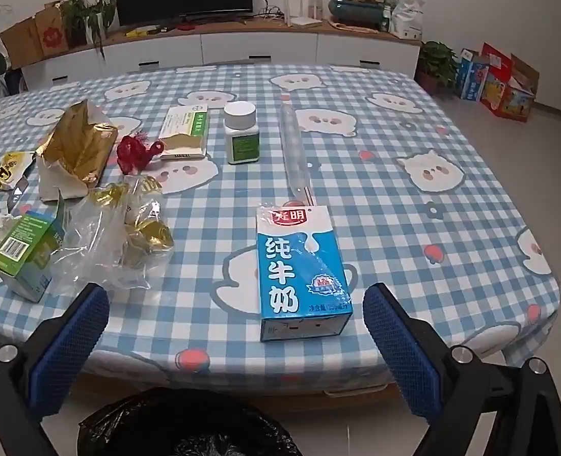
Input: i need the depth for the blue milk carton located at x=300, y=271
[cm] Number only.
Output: 23.3
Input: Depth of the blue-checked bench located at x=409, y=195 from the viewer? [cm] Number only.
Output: 35.8
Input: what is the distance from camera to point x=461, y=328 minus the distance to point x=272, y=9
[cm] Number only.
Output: -112.2
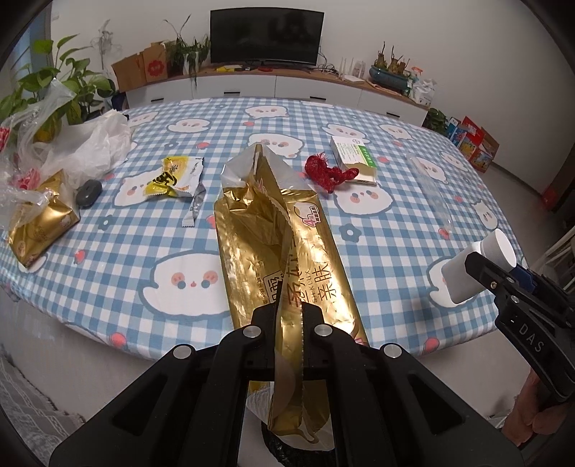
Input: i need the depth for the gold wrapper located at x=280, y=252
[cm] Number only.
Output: 13.8
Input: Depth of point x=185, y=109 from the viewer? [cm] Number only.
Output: 45.7
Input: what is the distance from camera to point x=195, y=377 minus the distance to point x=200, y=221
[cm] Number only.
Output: -19.9
